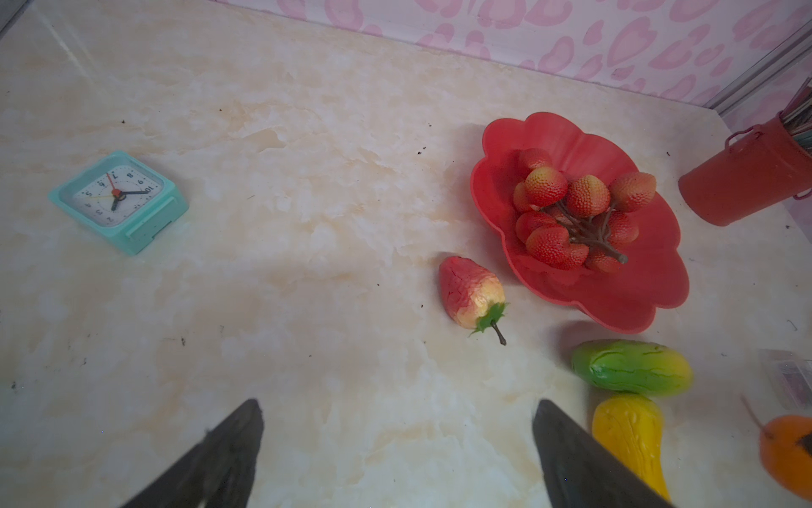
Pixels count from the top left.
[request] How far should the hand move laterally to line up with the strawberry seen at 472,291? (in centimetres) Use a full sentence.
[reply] Seen from the wrist camera, the strawberry seen at 472,291 is offset from the fingertips by 6.5 cm right.
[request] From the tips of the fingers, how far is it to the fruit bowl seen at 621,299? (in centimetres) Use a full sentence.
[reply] Right now, the fruit bowl is 30.2 cm from the gripper tips.
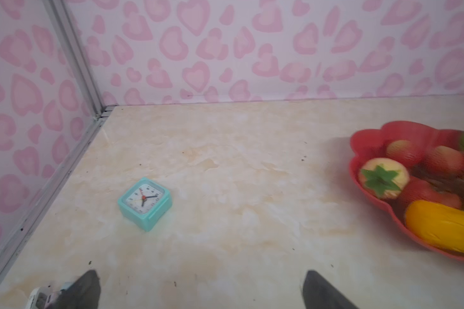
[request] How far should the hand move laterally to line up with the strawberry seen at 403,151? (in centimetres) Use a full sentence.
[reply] Seen from the wrist camera, the strawberry seen at 403,151 is offset from the fingertips by 29.3 cm right.
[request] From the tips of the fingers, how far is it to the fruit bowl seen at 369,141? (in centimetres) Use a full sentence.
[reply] Right now, the fruit bowl is 39.3 cm from the gripper tips.
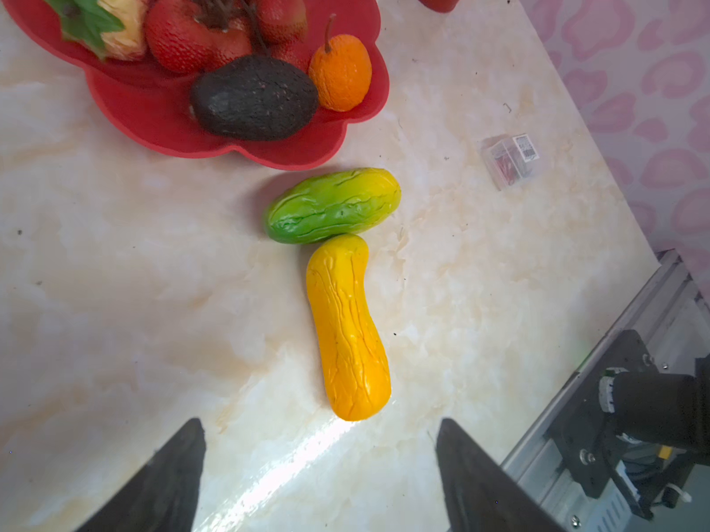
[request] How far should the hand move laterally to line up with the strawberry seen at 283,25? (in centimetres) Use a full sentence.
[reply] Seen from the wrist camera, the strawberry seen at 283,25 is offset from the fingertips by 2.2 cm left.
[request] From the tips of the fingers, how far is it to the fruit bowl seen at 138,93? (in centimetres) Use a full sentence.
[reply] Right now, the fruit bowl is 22.0 cm from the gripper tips.
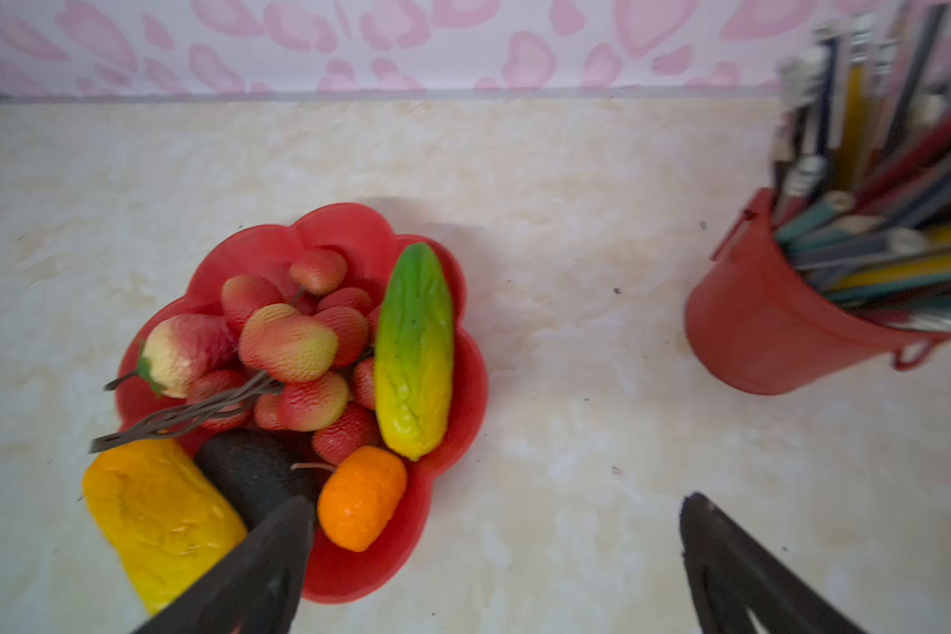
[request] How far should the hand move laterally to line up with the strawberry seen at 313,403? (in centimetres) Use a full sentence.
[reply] Seen from the wrist camera, the strawberry seen at 313,403 is offset from the fingertips by 10.2 cm left.
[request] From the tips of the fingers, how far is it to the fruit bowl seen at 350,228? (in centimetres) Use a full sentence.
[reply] Right now, the fruit bowl is 25.0 cm from the gripper tips.
